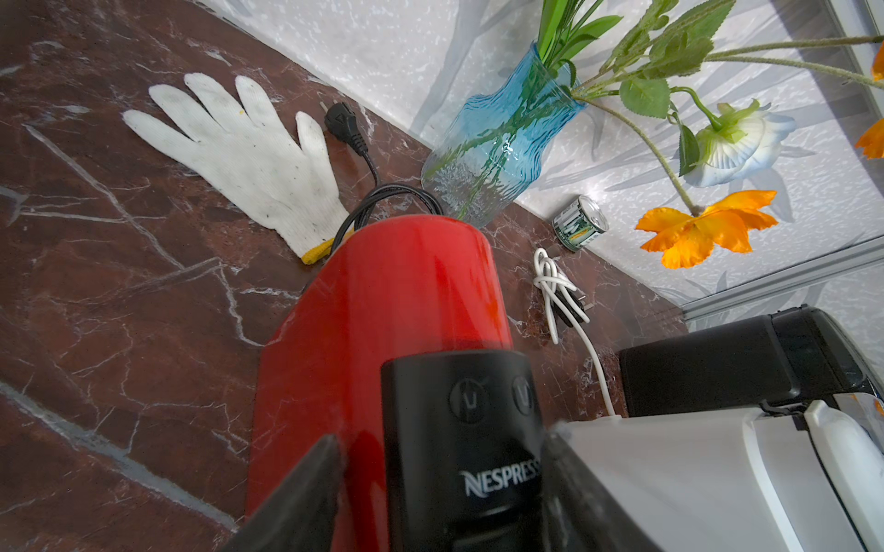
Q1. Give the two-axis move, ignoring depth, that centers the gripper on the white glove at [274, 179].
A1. 16.2 cm left and 2.9 cm up in the gripper frame.

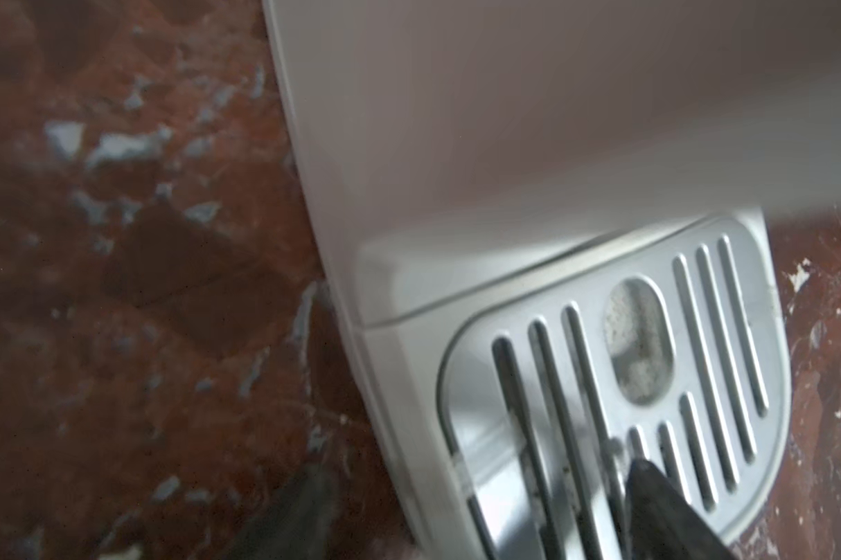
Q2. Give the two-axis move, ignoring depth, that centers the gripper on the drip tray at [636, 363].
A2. 3.8 cm right and 1.0 cm up in the gripper frame.

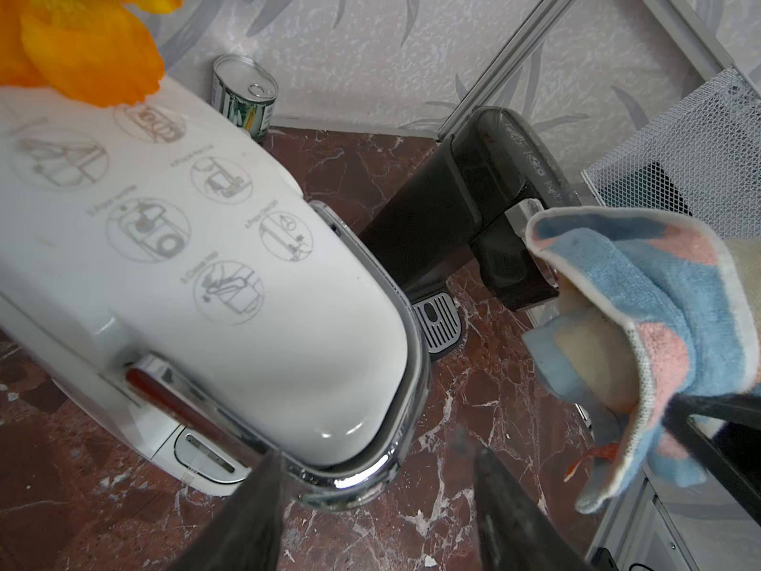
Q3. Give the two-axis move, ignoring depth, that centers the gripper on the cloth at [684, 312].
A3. 14.2 cm right and 1.0 cm up in the gripper frame.

